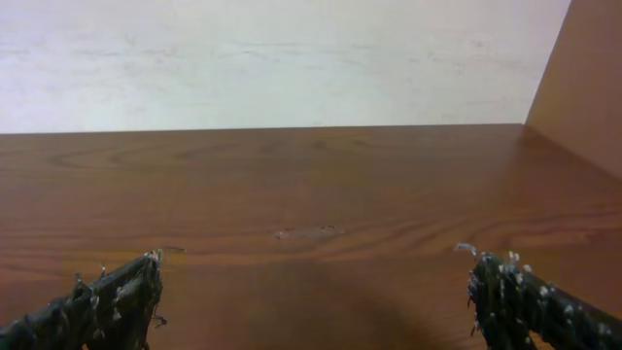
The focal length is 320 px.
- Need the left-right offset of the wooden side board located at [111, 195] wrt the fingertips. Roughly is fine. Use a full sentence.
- Lining my fingers up with the wooden side board located at [111, 195] takes a sideways move of 11 in to the left.
